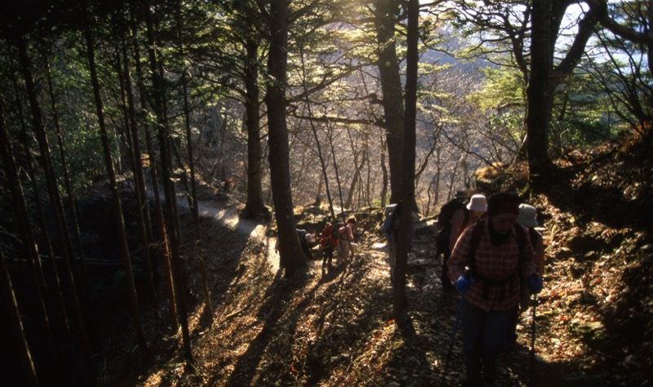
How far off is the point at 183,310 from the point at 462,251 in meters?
6.44

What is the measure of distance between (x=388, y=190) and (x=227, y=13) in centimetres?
5226

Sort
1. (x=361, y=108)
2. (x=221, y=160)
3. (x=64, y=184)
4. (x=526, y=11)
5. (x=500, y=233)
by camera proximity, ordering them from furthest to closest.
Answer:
(x=221, y=160), (x=361, y=108), (x=64, y=184), (x=526, y=11), (x=500, y=233)

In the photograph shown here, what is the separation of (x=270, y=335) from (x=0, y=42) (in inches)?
328

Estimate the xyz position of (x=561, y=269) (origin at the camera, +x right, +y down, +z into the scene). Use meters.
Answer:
(3.77, 1.21, 6.18)

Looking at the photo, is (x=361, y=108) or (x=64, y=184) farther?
(x=361, y=108)

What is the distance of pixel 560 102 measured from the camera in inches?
553

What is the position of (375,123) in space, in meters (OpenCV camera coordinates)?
(1.71, -2.41, 13.34)

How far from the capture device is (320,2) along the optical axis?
9.68 meters

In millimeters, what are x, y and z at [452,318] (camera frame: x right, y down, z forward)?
(1947, 1935, 5957)

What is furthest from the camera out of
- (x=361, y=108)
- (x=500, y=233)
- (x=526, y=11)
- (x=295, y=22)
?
(x=361, y=108)

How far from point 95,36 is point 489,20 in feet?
26.1

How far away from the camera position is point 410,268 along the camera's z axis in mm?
8828

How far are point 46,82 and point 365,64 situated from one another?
29.8 ft

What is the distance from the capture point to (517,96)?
15414mm

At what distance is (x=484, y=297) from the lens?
3.53m

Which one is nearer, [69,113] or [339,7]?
[339,7]

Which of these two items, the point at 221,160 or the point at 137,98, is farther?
the point at 221,160

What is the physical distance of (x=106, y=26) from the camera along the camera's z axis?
7602mm

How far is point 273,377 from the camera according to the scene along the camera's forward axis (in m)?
6.78

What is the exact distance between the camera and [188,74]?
7.39m

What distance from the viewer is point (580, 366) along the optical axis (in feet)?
13.4

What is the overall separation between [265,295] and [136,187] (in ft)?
16.4
